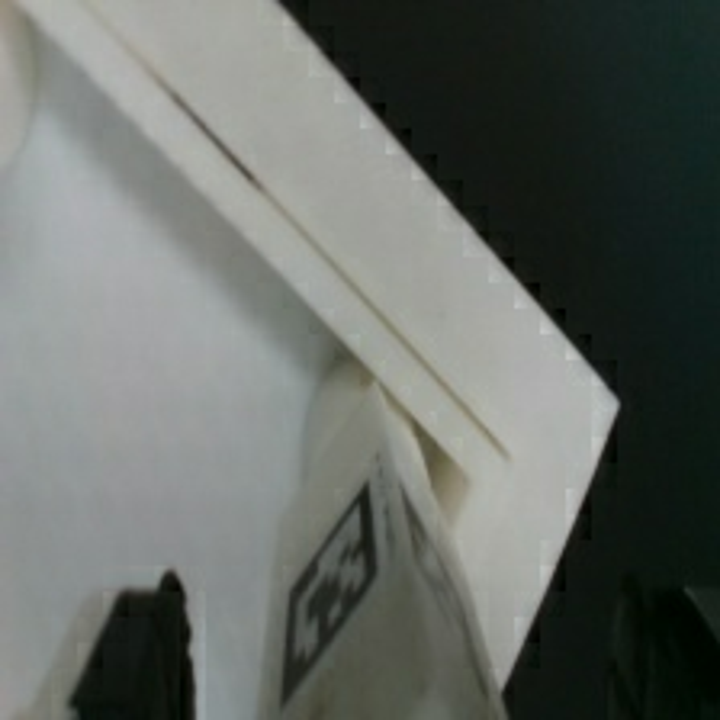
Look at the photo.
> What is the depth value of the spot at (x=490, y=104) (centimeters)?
14cm
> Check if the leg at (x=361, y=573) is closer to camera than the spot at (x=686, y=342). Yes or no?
yes
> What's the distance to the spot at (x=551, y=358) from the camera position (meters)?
0.12m
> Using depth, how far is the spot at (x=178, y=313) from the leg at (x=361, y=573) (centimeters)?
8cm
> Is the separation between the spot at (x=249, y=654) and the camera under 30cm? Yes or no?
yes
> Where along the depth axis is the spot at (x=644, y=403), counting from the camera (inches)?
6in
